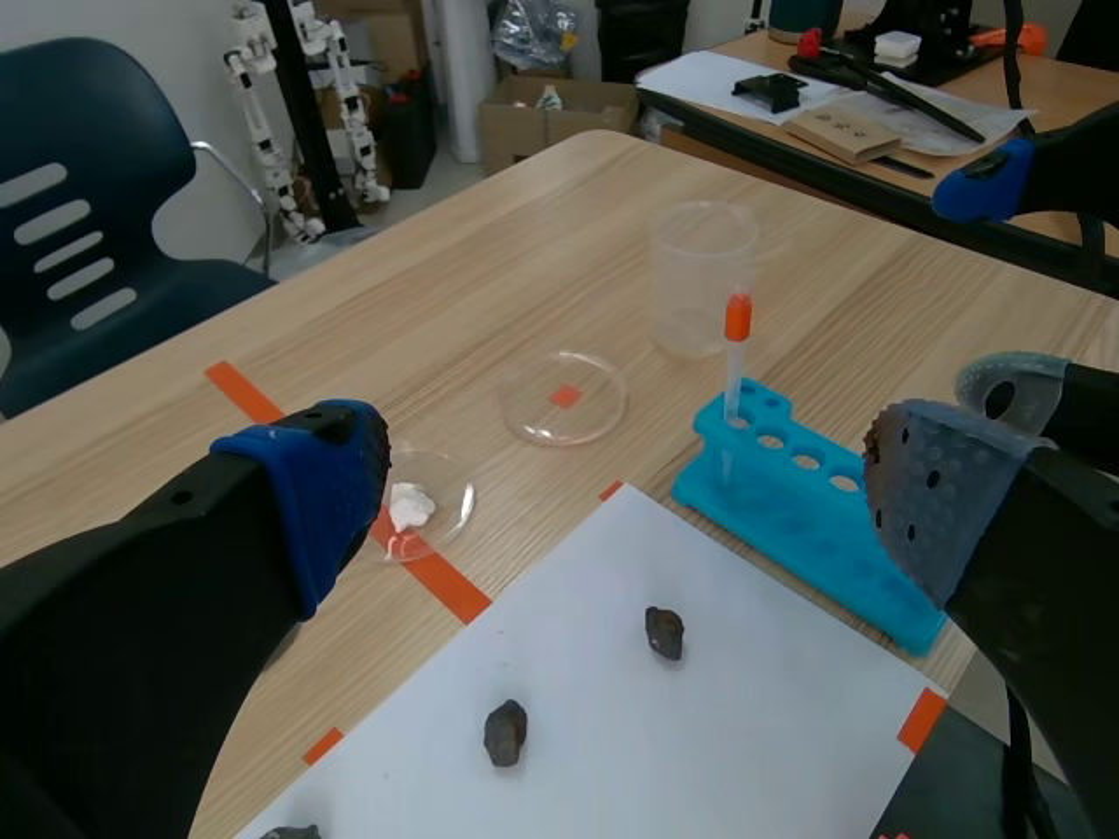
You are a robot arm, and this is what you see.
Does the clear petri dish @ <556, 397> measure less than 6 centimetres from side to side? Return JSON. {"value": false}
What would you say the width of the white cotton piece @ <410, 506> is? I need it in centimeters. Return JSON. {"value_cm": 2.6}
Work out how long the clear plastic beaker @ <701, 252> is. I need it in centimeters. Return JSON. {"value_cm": 11.4}
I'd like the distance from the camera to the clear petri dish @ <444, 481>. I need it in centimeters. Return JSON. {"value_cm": 45.2}
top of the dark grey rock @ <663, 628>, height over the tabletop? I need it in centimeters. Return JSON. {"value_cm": 2.1}
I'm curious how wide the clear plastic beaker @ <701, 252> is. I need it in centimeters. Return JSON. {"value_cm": 7.1}
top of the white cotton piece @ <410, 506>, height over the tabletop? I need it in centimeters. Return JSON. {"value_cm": 1.6}
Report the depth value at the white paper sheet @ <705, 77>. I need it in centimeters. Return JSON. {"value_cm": 96.1}
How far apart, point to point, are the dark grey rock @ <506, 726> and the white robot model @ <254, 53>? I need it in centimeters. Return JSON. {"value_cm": 183.8}
